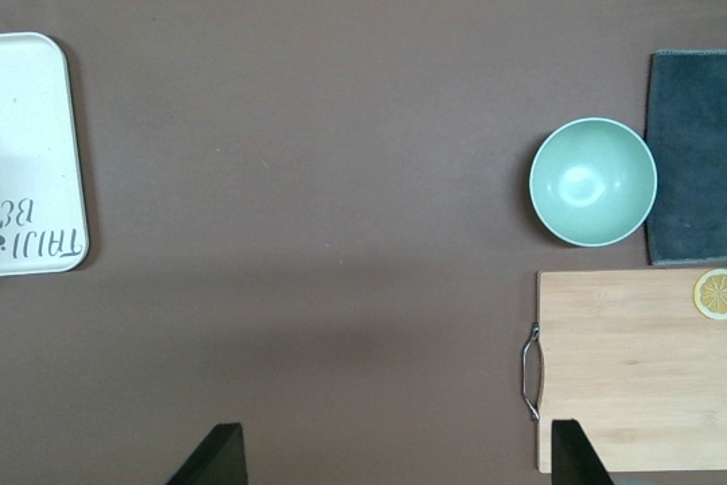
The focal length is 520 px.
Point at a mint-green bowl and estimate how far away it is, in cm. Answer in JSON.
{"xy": [594, 177], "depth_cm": 57.9}
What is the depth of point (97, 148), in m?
0.588
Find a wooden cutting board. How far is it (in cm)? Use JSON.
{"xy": [650, 375], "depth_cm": 59.7}
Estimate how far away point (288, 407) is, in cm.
60.9
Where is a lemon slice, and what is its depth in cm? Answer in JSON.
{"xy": [719, 290], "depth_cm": 58.6}
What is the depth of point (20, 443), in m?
0.612
